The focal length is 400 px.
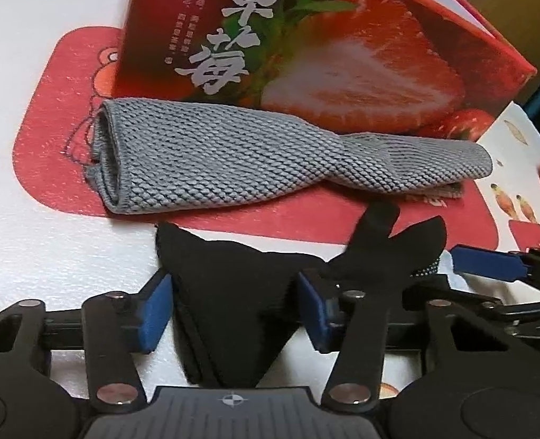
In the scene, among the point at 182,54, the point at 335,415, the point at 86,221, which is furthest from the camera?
the point at 182,54

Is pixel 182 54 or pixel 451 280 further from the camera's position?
pixel 451 280

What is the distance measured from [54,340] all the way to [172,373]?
0.215 ft

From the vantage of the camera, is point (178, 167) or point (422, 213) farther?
point (422, 213)

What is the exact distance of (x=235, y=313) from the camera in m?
0.157

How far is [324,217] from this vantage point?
24.0 cm

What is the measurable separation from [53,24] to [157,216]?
0.188m

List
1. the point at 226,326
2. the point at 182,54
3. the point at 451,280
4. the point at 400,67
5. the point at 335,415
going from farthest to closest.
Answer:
the point at 451,280, the point at 400,67, the point at 182,54, the point at 226,326, the point at 335,415

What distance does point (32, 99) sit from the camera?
0.196m

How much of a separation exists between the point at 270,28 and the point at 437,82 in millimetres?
130

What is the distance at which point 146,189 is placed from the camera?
170 millimetres

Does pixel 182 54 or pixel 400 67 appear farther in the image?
pixel 400 67

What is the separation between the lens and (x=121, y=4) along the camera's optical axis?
290 millimetres

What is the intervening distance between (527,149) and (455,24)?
0.402 m

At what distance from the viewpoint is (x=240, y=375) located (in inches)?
5.64

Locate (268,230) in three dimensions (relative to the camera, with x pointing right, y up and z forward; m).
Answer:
(-0.001, -0.006, 0.216)

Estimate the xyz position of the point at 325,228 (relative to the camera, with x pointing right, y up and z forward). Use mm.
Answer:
(33, -6, 236)

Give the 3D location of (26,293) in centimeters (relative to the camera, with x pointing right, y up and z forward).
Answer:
(-10.1, -3.3, 14.1)

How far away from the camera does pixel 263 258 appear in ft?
0.582

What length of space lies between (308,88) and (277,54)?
0.035 m

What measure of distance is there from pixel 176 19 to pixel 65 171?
9.8 cm

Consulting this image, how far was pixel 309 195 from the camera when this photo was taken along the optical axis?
0.804 ft

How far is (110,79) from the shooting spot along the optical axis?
233 millimetres
